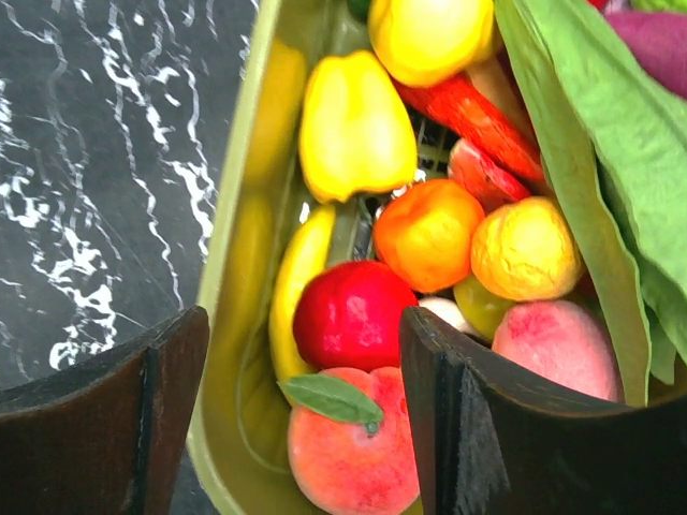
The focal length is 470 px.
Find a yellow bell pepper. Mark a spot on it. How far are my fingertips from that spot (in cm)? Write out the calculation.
Where the fingertips would meet: pixel (302, 316), depth ≈ 14.9 cm
Yellow bell pepper: pixel (356, 138), depth ≈ 26.7 cm
Forward = object depth − fingertip depth = 26.7 − 14.9 = 11.8 cm
Right of the fingertips ≈ 2.5 cm
Down from the fingertips ≈ -8.8 cm
Total distance = √(forward² + right² + down²) = √(11.8² + 2.5² + (-8.8)²) = 14.9 cm
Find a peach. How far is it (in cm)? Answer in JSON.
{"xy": [351, 458], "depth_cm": 19.8}
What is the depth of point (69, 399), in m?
0.07
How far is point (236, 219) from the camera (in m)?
0.20
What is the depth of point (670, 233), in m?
0.19
